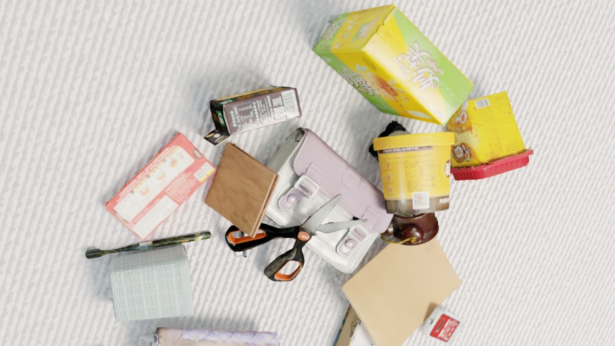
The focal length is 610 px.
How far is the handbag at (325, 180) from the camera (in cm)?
94.3
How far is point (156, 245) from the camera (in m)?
0.908
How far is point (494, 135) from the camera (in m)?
0.933
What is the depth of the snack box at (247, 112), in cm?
85.7
